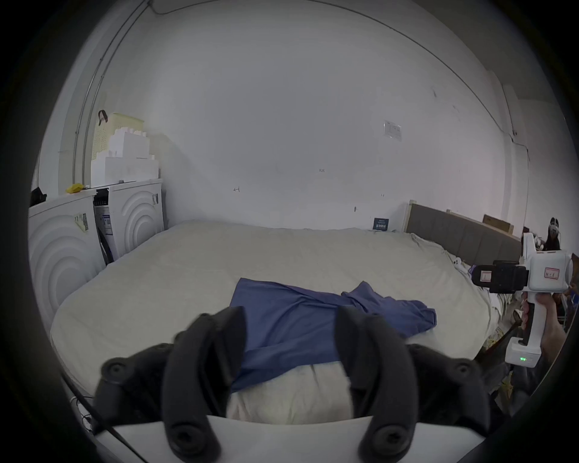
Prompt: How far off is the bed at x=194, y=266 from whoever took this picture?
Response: It's 59.7 centimetres away.

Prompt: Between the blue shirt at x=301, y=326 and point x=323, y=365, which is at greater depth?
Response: It's the blue shirt at x=301, y=326.

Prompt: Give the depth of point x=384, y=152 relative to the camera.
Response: Depth: 128.2 centimetres.

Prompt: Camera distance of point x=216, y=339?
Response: Around 6.9 centimetres.

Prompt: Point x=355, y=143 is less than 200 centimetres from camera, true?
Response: yes

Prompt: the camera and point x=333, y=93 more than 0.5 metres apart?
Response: yes

